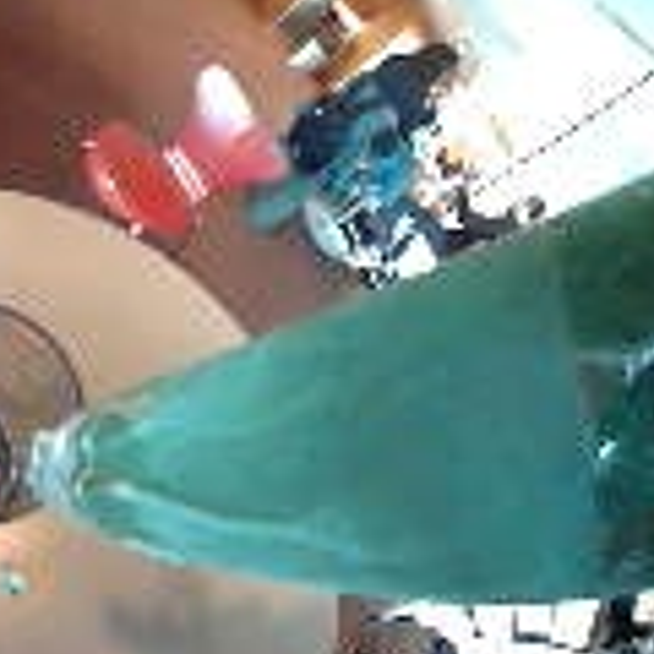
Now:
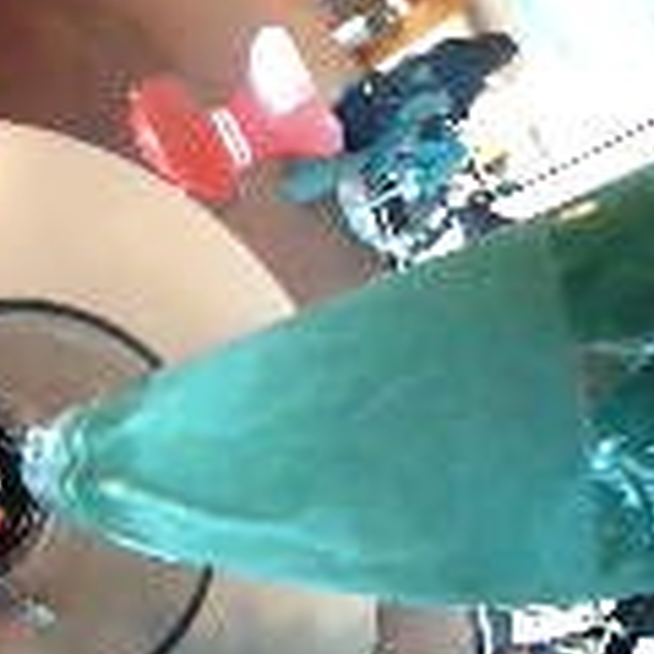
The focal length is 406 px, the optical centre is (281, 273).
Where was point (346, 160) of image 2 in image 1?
[304, 182]
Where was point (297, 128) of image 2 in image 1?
[245, 159]
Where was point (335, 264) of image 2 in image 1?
[299, 287]
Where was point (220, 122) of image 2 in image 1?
[173, 161]
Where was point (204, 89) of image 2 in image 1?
[157, 131]
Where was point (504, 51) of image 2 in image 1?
[444, 62]
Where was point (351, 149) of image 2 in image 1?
[308, 171]
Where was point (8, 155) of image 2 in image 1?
out of view
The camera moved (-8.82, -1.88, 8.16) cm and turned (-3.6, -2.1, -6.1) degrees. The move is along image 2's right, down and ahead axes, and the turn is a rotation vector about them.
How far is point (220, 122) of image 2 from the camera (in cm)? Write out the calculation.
In image 1: (173, 161)
Lens distortion: too large to triangulate
Estimated depth ≈ 137.3 cm
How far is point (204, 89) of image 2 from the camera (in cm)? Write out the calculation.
In image 1: (157, 131)
Lens distortion: too large to triangulate
Estimated depth ≈ 214.9 cm
